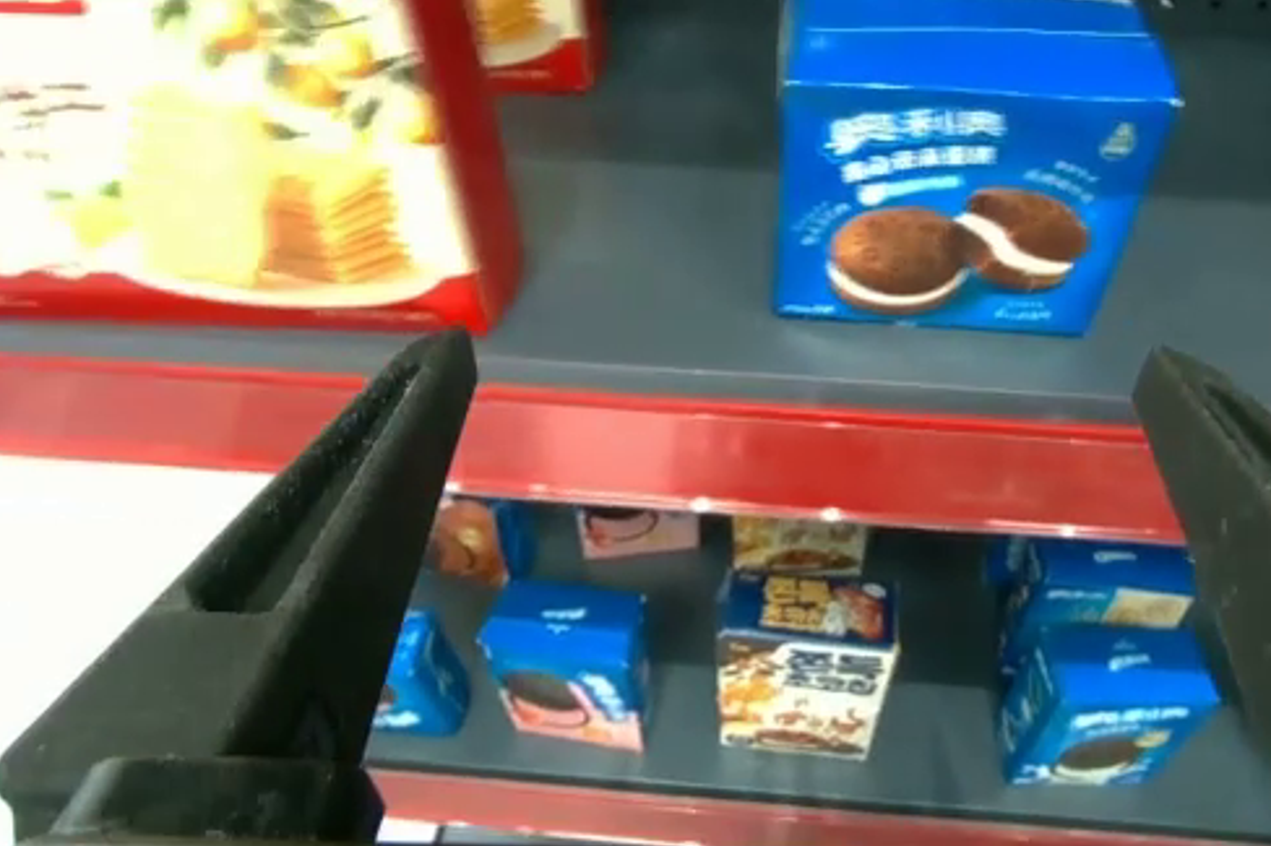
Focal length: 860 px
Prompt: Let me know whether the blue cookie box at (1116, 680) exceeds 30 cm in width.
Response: no

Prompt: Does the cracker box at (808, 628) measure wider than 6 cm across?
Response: yes

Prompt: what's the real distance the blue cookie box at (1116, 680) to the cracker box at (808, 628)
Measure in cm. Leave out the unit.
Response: 18.7

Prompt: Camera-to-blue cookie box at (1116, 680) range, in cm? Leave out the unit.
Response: 51.0

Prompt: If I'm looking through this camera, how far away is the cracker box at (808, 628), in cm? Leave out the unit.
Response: 50.5

